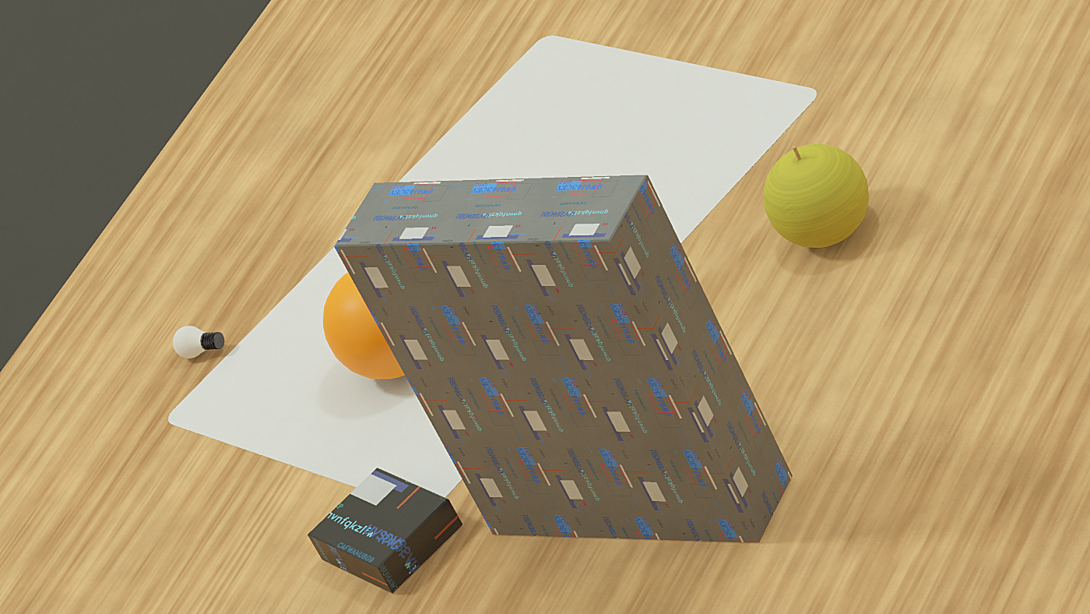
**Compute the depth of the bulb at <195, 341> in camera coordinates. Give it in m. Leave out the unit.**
2.58

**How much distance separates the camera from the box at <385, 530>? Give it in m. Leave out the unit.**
2.33

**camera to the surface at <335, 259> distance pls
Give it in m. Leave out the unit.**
2.61

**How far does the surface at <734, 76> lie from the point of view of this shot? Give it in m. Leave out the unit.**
2.59

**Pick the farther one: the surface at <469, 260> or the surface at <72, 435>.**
surface at <72, 435>

